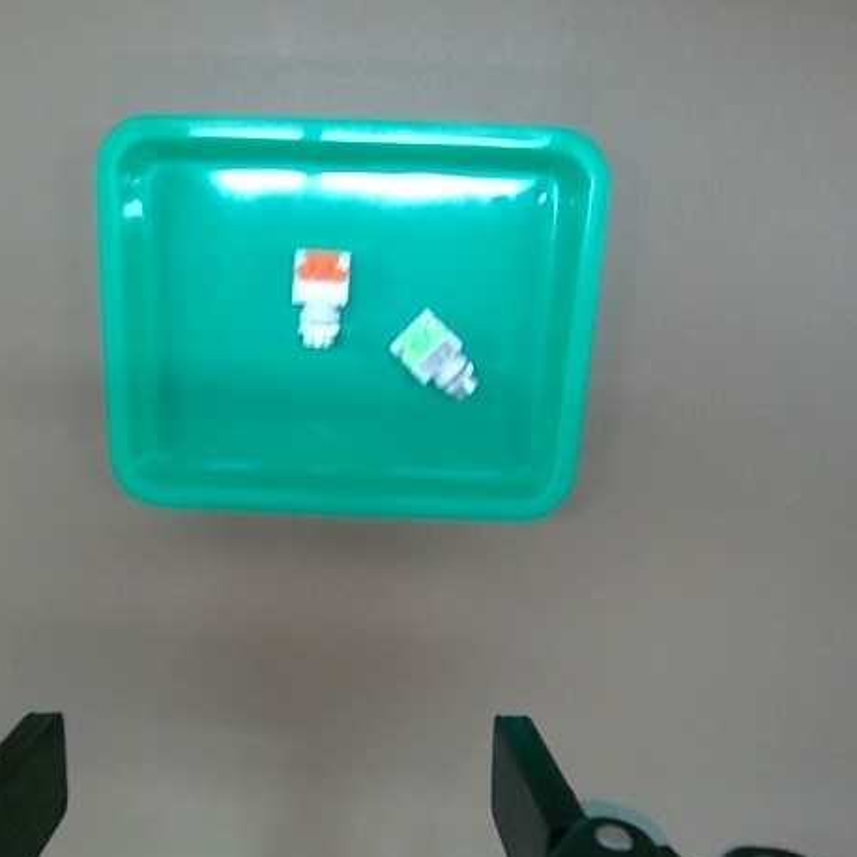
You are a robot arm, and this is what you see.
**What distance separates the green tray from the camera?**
20.8 in.

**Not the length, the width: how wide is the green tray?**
13.1 in.

